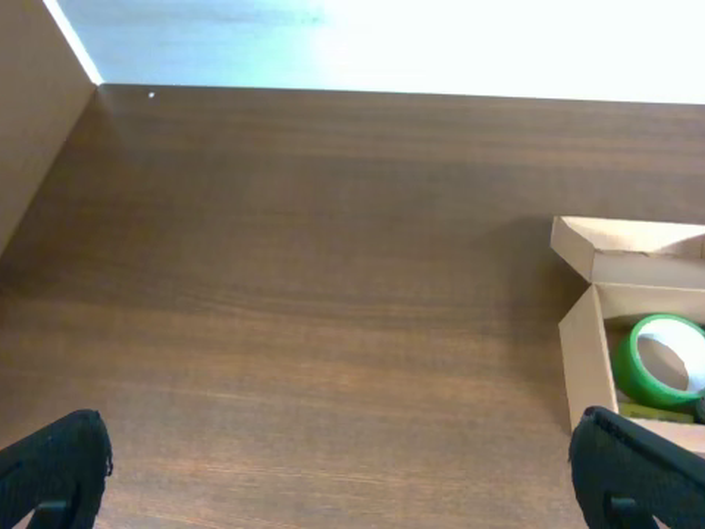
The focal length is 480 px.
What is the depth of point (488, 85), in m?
0.758
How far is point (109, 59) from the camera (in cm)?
79.5
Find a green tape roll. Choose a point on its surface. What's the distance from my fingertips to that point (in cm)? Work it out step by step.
Where the fingertips would meet: at (345, 434), depth ~ 9.5 cm
Green tape roll: at (666, 329), depth ~ 51.6 cm
Forward = object depth - fingertip depth = 51.6 - 9.5 = 42.1 cm
Right of the fingertips ~ 34.5 cm
Down from the fingertips ~ 3.6 cm
Straight-line distance = sqrt(forward**2 + right**2 + down**2) = sqrt(42.1**2 + 34.5**2 + 3.6**2) = 54.5 cm
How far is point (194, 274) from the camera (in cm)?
62.0
